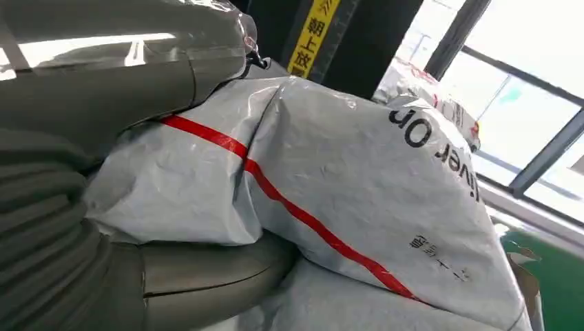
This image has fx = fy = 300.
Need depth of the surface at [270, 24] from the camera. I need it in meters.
approx. 0.27 m
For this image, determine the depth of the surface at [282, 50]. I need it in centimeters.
approx. 27 cm
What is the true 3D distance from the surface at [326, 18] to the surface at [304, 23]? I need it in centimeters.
approx. 2 cm
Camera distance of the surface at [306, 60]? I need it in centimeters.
approx. 27 cm
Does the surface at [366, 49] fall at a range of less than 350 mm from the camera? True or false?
true
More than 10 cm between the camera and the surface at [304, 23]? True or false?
true
